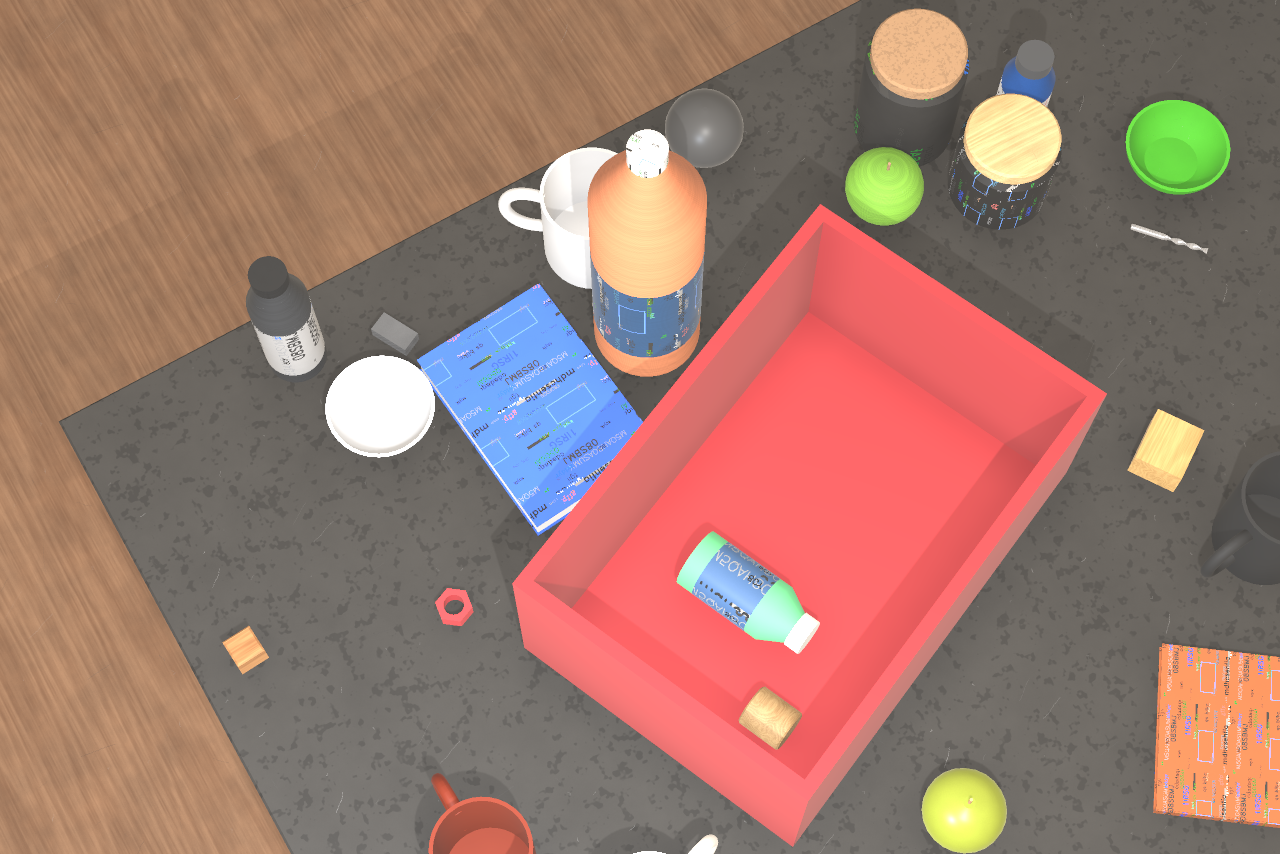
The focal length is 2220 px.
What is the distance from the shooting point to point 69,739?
2.493m

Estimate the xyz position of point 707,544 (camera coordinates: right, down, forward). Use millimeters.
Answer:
(52, 91, 1722)

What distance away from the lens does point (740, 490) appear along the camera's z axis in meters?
1.789

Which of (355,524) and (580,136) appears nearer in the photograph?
(355,524)

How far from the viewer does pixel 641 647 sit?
1742mm

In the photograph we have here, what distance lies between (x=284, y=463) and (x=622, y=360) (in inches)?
11.31

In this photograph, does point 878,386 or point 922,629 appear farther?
point 878,386

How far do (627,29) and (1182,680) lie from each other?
1379 mm

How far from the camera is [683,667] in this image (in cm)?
173.6

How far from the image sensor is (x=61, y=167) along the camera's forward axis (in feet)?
9.043

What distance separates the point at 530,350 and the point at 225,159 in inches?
42.22

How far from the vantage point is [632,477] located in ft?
5.445

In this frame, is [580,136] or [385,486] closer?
[385,486]

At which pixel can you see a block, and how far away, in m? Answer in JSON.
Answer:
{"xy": [245, 649], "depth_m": 1.720}

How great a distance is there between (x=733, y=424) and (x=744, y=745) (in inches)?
13.70

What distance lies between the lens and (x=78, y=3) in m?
2.842

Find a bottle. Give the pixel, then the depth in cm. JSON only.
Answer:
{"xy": [746, 593], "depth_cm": 170.7}

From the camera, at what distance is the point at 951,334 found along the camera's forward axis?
1704 mm

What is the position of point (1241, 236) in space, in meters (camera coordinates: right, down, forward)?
(0.508, -0.161, 1.875)
